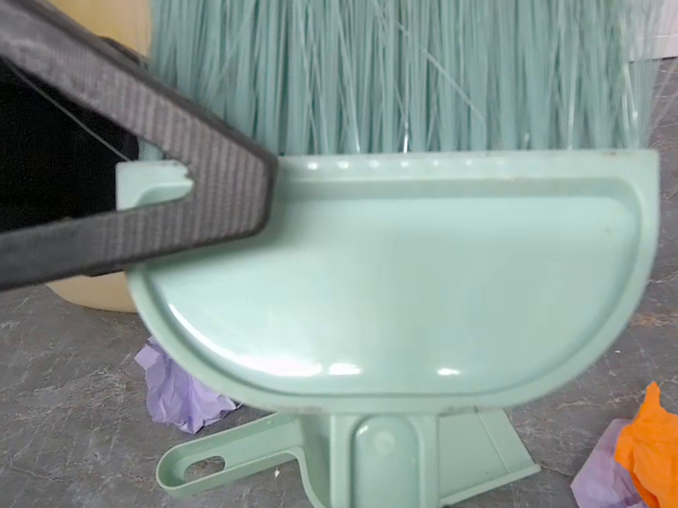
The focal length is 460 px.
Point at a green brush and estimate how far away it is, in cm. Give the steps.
Pixel: (426, 48)
Endpoints: (150, 262), (641, 294)
Span in pixels = sqrt((641 - 150)^2 + (294 - 262)^2) = 492 px
Actual span: about 10.7 cm
Distance from the camera = focal length * actual span / span in pixels = 460 * 10.7 / 492 = 10.0 cm
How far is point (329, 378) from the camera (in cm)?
9.7
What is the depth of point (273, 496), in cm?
28.8
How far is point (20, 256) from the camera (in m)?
0.086
